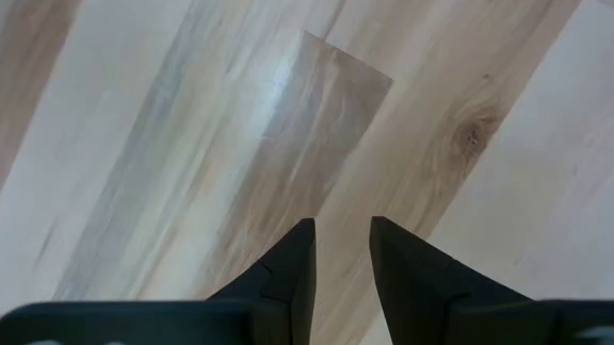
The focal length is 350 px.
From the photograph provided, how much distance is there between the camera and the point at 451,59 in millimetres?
131

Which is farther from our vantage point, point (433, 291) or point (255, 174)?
point (255, 174)

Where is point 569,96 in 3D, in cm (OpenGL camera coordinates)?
(9.8, 2.9, -12.7)

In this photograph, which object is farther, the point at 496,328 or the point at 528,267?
the point at 528,267

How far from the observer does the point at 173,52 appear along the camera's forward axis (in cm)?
14.3

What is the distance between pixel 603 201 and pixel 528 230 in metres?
0.029

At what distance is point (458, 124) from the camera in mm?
133

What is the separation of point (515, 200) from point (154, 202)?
149mm

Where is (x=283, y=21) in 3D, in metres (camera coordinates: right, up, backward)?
(-0.009, 0.060, -0.136)

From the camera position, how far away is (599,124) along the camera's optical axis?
0.127 metres

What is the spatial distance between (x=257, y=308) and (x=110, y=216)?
14.4cm

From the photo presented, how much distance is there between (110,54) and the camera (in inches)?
5.74

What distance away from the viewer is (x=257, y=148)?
0.469 ft

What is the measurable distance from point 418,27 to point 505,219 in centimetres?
8.2

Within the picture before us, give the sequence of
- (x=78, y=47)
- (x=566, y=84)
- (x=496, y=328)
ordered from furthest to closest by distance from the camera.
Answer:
(x=78, y=47), (x=566, y=84), (x=496, y=328)

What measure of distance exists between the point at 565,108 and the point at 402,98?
0.060 m

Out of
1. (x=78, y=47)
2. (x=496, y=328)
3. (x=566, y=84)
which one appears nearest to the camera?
(x=496, y=328)

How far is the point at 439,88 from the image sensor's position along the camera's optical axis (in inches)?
5.20

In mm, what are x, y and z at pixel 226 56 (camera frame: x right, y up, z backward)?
(-33, 47, -140)

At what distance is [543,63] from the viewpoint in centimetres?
12.7

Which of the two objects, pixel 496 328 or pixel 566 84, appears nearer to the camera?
pixel 496 328

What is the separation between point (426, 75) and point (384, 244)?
0.248 ft

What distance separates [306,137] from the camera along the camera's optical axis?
0.459 ft
